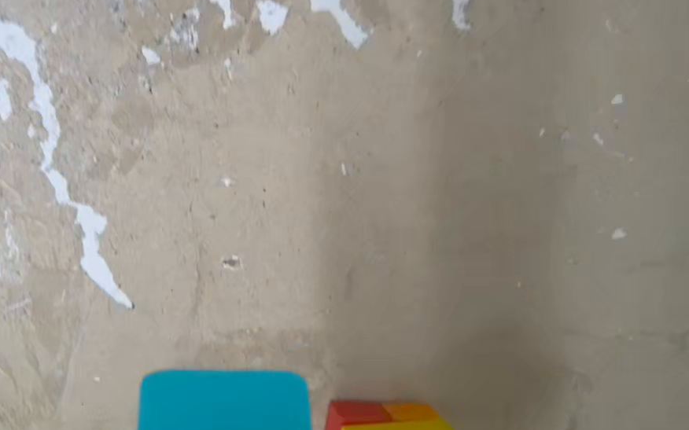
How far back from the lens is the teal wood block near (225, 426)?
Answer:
roughly 8.6cm
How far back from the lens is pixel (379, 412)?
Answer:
roughly 29.7cm
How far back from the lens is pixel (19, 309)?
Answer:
roughly 21.8cm
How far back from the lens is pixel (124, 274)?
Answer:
roughly 23.6cm
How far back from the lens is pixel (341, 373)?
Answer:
roughly 29.5cm
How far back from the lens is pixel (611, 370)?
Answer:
roughly 37.2cm
